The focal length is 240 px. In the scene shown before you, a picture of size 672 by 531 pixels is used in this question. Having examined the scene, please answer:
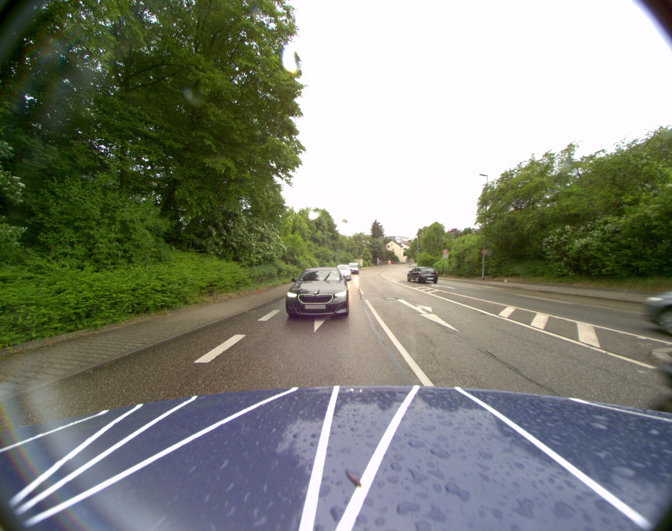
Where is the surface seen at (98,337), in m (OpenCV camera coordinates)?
(-5.38, 1.57, 5.33)

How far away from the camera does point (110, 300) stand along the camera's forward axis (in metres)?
5.49

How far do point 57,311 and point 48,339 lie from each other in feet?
1.91

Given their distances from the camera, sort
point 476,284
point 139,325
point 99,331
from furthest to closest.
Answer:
point 476,284 → point 139,325 → point 99,331

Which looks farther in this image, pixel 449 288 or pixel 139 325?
pixel 449 288

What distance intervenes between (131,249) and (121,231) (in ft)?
2.12

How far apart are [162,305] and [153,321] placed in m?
0.50

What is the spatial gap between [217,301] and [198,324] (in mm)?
2692

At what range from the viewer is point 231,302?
32.2 ft

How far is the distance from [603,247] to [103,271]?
2101cm

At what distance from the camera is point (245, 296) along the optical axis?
1129 centimetres

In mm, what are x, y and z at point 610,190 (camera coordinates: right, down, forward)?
(15424, -4383, 13306)

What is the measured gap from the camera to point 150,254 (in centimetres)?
689

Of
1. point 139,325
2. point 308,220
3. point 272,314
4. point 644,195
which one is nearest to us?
point 139,325

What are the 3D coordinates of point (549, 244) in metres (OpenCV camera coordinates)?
(14.52, -1.61, 16.17)

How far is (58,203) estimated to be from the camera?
248 inches

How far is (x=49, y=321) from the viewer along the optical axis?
4.51 metres

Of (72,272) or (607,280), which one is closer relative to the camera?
(72,272)

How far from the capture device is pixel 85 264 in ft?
19.5

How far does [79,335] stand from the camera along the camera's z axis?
5079 mm

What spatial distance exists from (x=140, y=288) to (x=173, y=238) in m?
5.52

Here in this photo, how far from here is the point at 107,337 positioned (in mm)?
5325

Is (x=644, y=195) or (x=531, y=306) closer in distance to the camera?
(x=531, y=306)
